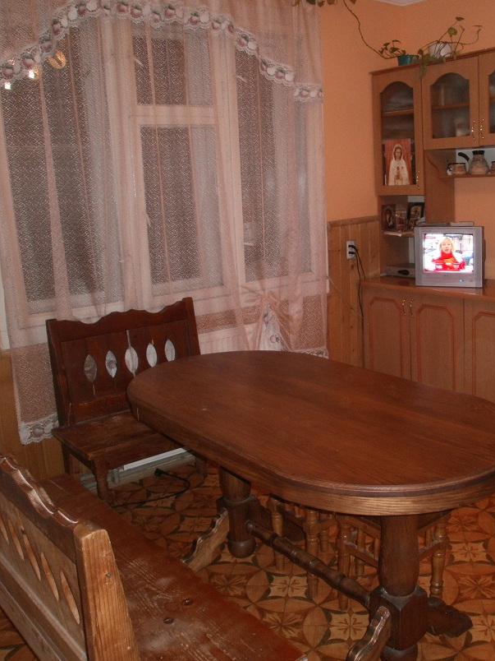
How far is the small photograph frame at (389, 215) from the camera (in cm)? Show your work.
Edges: (388, 204), (388, 230)
Actual span ≈ 17.5 cm
Apparent span = 230 − 204 = 26 px
Focal length ≈ 660 px
Depth = focal length × actual span ÷ apparent span = 660 × 17.5 ÷ 26 = 444.2 cm
